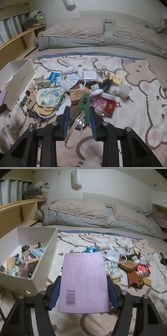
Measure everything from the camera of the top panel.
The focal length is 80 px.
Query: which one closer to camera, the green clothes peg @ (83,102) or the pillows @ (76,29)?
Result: Of the two, the green clothes peg @ (83,102) and the pillows @ (76,29), the one nearest the camera is the green clothes peg.
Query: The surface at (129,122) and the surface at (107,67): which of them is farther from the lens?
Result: Between the surface at (107,67) and the surface at (129,122), the one that lies farther from the camera is the surface at (107,67).
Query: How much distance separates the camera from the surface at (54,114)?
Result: The camera sees the surface at (54,114) at a depth of 9.9 inches.
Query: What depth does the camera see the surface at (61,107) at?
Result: The depth of the surface at (61,107) is 10.8 inches.
